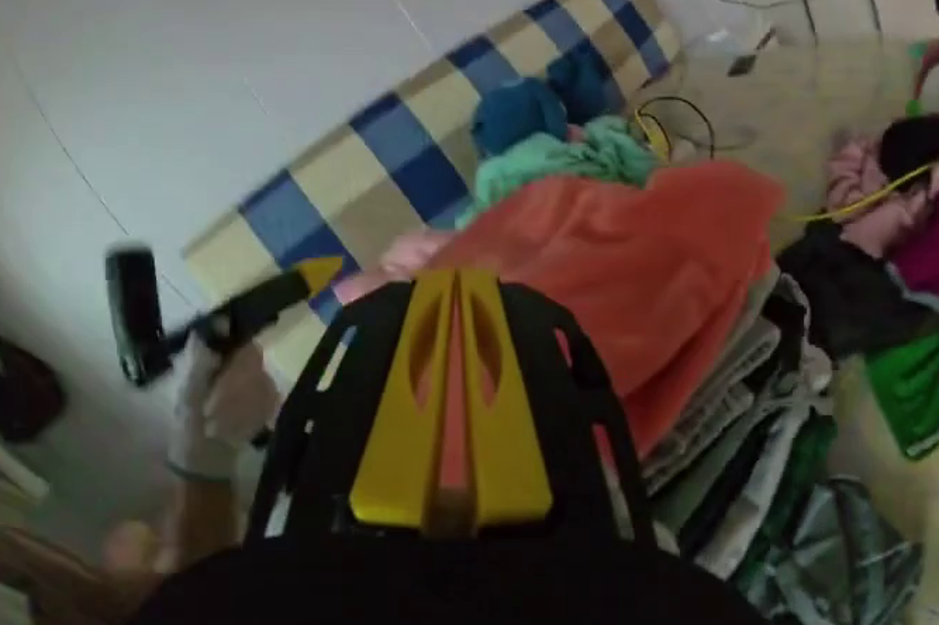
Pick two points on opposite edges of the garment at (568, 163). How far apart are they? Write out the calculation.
Physical size ≈ 44.3 cm
Edges: (473, 186), (645, 146)
Apparent size = √((645 - 473)² + (186 - 146)²) = 177 px
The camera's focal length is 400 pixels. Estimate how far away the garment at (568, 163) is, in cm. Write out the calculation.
Distance = focal length · physical size / apparent size = 400 · 44.3 / 177 = 100.1 cm
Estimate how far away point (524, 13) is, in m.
1.152
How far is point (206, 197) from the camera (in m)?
0.899
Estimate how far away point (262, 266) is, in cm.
91.8
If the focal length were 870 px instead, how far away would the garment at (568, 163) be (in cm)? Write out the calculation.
Distance = focal length · physical size / apparent size = 870 · 44.3 / 177 = 217.7 cm
